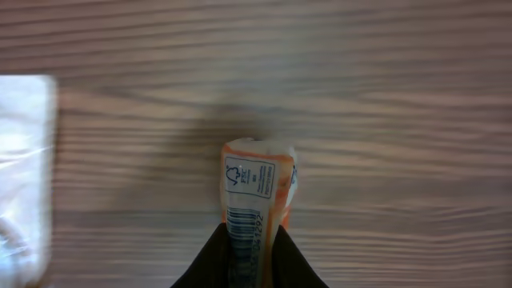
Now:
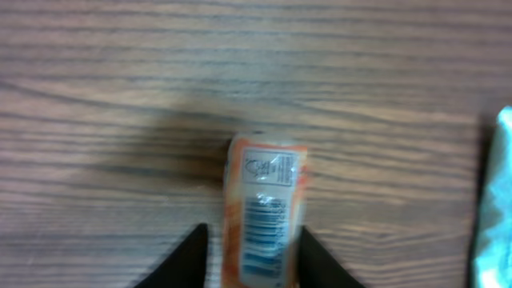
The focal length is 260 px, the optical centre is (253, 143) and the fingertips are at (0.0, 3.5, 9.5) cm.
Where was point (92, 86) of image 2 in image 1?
[155, 90]
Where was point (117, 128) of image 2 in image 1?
[174, 122]
